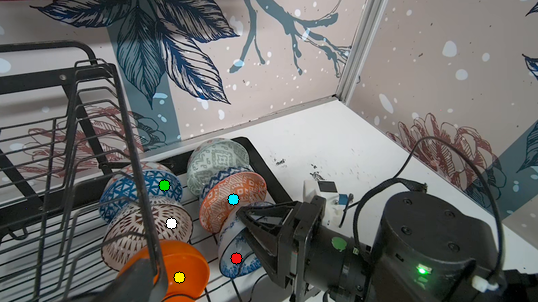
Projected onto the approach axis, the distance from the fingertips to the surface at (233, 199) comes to 0.208 meters.
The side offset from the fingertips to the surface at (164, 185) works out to 0.143 meters left.
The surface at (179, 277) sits 0.258 meters from the gripper's fingertips.
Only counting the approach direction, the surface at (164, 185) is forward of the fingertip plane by 0.221 meters.
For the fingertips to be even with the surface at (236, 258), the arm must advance 0.142 meters.
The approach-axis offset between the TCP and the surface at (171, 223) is 0.177 meters.
